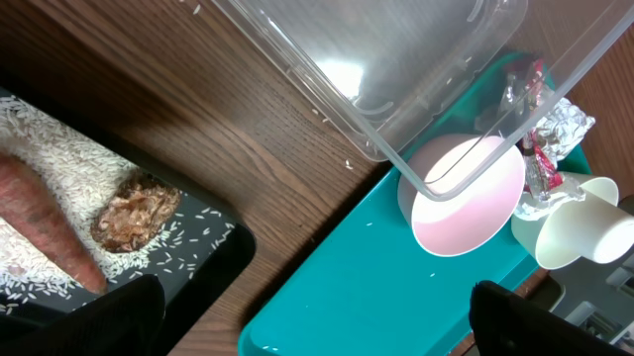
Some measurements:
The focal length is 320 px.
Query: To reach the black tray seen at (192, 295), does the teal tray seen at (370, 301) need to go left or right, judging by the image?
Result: left
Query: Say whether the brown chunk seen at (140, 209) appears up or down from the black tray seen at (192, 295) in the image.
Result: up
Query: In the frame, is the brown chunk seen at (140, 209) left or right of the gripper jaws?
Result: left
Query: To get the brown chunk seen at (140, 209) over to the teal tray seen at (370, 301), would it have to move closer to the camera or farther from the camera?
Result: farther
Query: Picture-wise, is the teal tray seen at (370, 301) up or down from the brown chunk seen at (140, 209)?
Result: down
